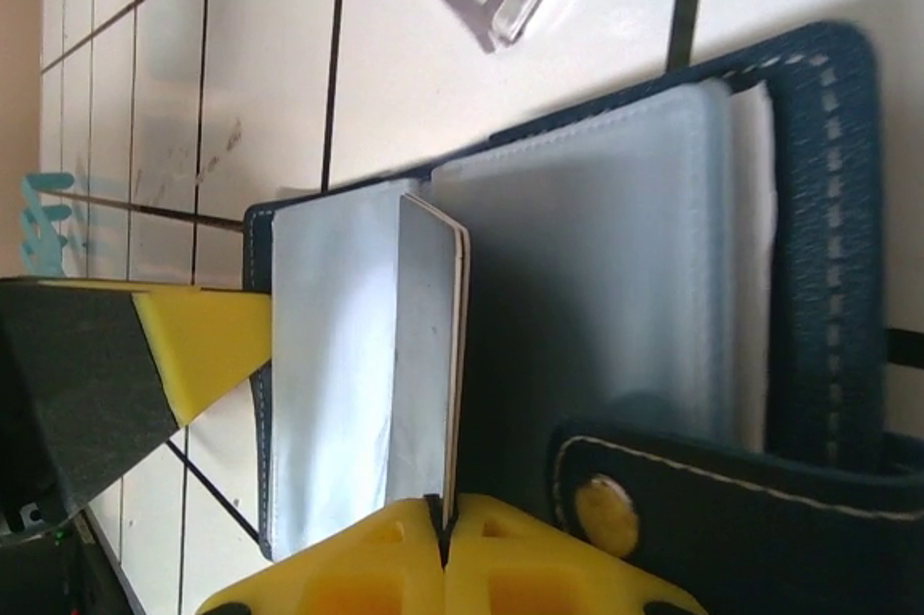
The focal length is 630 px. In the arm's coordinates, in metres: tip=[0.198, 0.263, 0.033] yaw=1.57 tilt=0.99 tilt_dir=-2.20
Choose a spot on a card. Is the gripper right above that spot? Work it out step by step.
Card: pixel (437, 377)
Going straight down, the gripper lands at: (524, 515)
Offset right in the image ~ 0.006 m (as if seen from straight overhead; perspective puts the point's pixel left of the landing spot)
Offset up in the image ~ 0.024 m
Image right, in the arm's axes = (cos(yaw), sin(yaw)) = (cos(1.57), sin(1.57)) = (0.001, 1.000)
Image up, in the arm's axes = (-sin(yaw), cos(yaw)) = (-1.000, 0.001)
Move = offset right * image right + offset up * image up = 0.006 * (0.001, 1.000) + 0.024 * (-1.000, 0.001) = (-0.024, 0.006) m
Goal = tip + move = (0.198, 0.263) + (-0.024, 0.006) = (0.174, 0.269) m
Length of the move = sqrt((-0.024)**2 + 0.006**2) = 0.025 m
Lined up (within 0.02 m)? 0.025 >= 0.02, so no
